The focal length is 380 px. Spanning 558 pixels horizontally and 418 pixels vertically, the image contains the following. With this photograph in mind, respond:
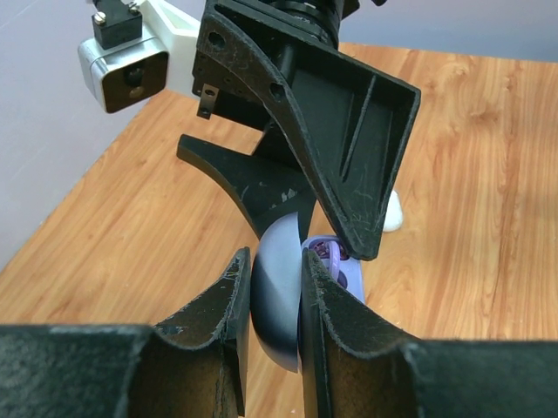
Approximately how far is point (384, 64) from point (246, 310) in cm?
70.1

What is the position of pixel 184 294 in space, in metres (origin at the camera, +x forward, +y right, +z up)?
(0.481, -0.121, -0.110)

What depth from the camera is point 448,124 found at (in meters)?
0.583

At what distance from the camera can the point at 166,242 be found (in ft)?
1.745

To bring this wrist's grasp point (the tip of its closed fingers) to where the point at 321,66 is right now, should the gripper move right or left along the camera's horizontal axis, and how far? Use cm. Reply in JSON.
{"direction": "right", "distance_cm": 1.9}

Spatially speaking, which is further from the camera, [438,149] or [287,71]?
[438,149]

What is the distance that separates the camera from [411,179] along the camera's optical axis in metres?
0.532

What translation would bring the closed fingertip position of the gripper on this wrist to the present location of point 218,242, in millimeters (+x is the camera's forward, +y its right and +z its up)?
(370, -83, -27)

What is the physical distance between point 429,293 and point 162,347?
1.474 ft

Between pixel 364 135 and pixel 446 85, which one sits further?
pixel 446 85

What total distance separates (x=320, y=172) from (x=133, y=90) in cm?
12.9

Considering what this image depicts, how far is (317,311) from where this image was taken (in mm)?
86

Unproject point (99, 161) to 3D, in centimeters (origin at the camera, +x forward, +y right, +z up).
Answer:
(65.3, -31.0, 8.2)

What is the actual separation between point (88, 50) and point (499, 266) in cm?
45.9

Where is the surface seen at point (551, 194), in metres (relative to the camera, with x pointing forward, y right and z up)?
(0.484, 0.355, 0.019)

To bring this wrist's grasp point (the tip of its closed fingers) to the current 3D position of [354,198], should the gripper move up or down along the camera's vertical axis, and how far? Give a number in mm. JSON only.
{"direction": "up", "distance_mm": 23}

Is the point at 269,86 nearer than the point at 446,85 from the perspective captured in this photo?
Yes

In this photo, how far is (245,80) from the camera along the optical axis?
0.167 m

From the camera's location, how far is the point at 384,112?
18.0 centimetres

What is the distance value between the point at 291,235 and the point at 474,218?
0.419 meters

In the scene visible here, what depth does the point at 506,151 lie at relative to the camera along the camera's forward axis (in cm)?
53.6

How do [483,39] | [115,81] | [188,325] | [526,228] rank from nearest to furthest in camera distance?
[188,325]
[115,81]
[526,228]
[483,39]

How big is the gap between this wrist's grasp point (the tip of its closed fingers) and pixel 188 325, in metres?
0.075

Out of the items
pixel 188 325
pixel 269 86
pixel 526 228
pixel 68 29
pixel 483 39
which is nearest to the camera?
pixel 188 325

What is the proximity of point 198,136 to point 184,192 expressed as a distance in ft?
0.406

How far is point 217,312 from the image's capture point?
85 mm

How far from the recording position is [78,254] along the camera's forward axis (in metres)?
0.542
